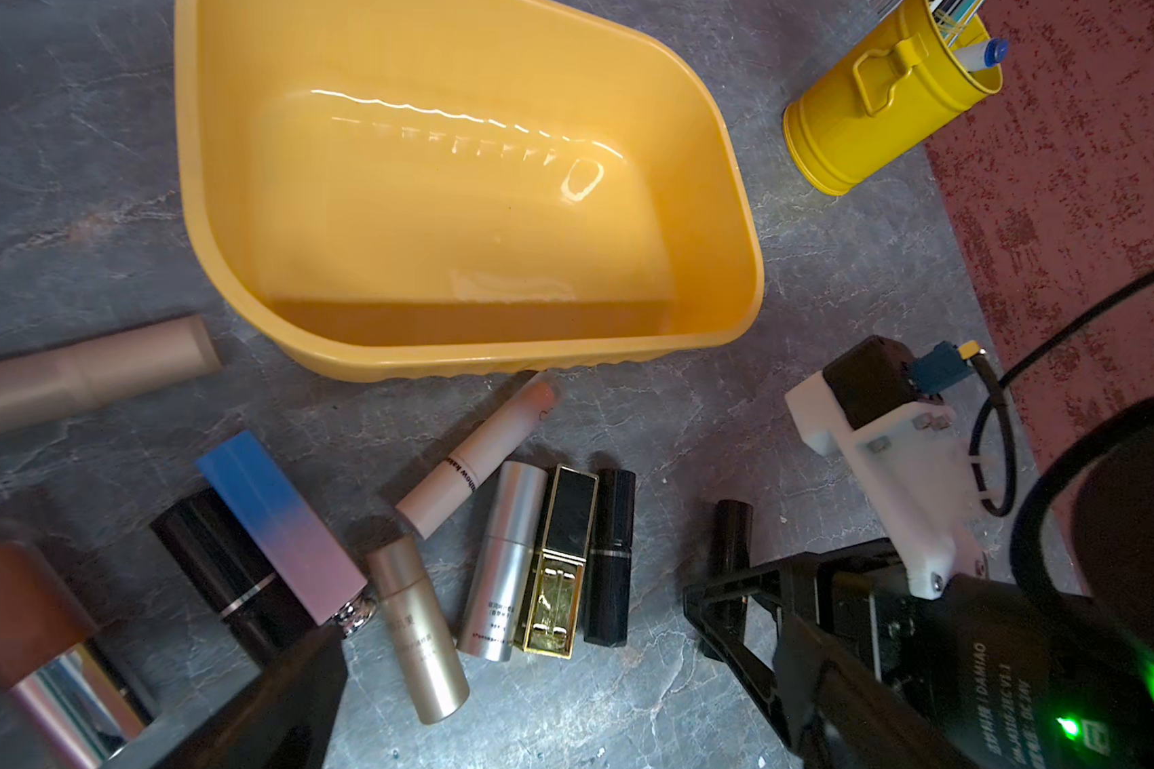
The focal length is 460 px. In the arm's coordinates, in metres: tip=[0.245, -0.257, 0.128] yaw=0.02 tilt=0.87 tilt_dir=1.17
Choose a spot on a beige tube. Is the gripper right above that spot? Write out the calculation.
Beige tube: pixel (56, 381)
Where the gripper would land: (436, 594)
Offset right in the image ≈ -0.132 m
Offset up in the image ≈ 0.067 m
Image right, in the arm's axes = (cos(yaw), sin(yaw)) = (cos(0.02), sin(0.02)) = (1.000, 0.020)
Image up, in the arm's axes = (-sin(yaw), cos(yaw)) = (-0.020, 1.000)
Move = offset right * image right + offset up * image up = -0.132 * (1.000, 0.020) + 0.067 * (-0.020, 1.000) = (-0.133, 0.064) m
Goal = tip + move = (0.245, -0.257) + (-0.133, 0.064) = (0.112, -0.193) m
Length of the move = sqrt((-0.133)^2 + 0.064^2) = 0.148 m
Lined up (within 0.02 m)? 0.148 >= 0.02, so no
